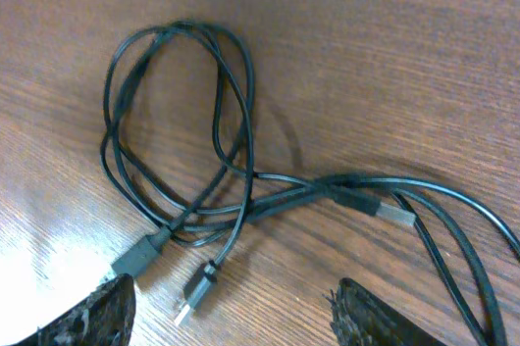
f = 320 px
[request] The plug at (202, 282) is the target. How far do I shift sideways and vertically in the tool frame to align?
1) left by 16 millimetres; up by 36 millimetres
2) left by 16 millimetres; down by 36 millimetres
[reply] 2
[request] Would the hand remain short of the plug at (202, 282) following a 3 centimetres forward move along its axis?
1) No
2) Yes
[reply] 2
